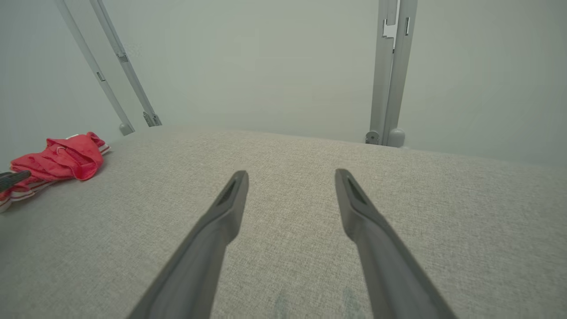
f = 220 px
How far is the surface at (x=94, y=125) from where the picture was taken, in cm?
roughly 83.8 centimetres
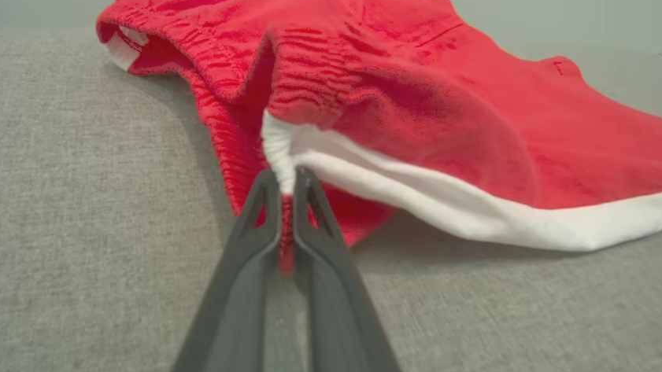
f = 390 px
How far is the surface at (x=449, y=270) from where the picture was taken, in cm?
roughly 15.0 centimetres
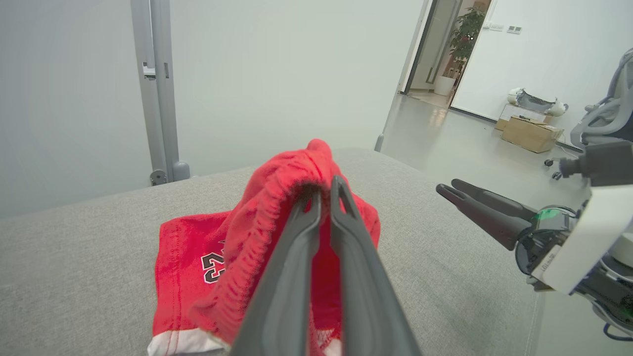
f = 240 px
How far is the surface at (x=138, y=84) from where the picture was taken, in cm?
roughly 51.8 centimetres
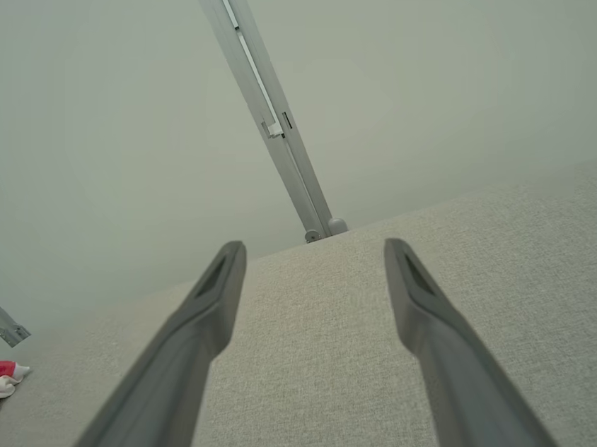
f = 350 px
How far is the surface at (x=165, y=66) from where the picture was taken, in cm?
roughly 67.2 centimetres
